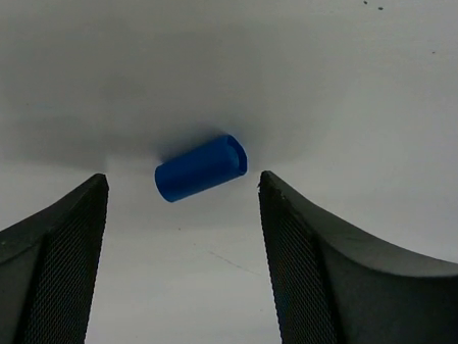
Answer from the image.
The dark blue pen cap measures 1.6cm across.
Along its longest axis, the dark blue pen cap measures 3.5cm.
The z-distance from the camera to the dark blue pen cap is 14.0cm.
